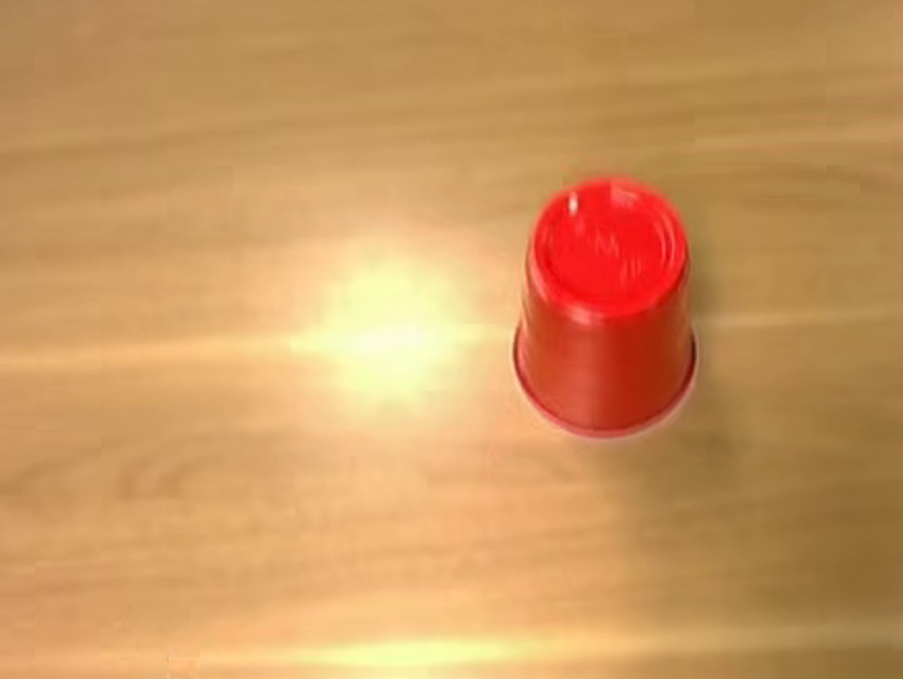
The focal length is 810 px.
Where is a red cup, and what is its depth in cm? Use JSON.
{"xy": [607, 347], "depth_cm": 32.9}
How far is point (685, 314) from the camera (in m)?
0.356
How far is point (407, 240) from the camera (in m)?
0.442
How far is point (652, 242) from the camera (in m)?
0.313
